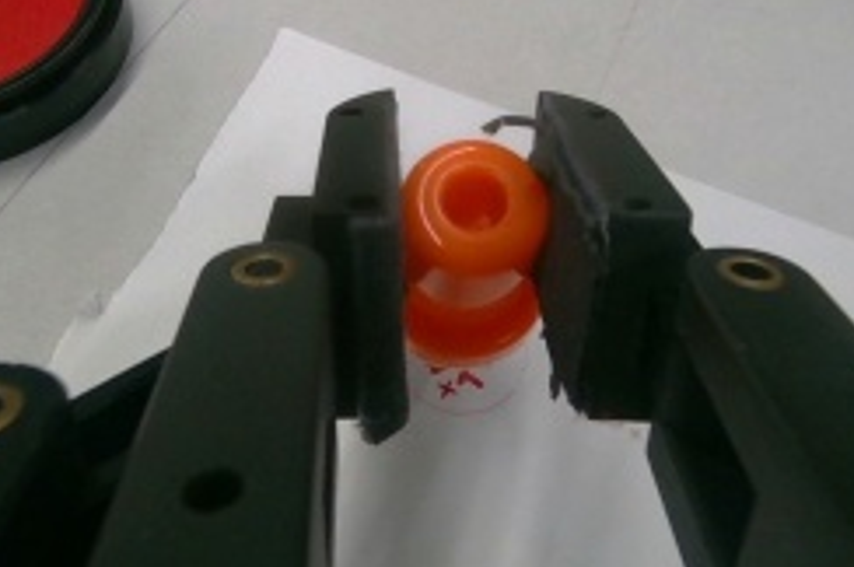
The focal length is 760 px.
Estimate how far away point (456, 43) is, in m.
0.17
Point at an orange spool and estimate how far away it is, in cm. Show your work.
Location: (470, 187)
Endpoints: (476, 141), (476, 362)
Span in the image = 362 - 141 = 221 px
True span ~ 3.0 cm
Depth = focal length * true span / span in the image = 760 * 3.0 / 221 = 10.3 cm
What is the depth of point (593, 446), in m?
0.13
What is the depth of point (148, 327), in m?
0.13
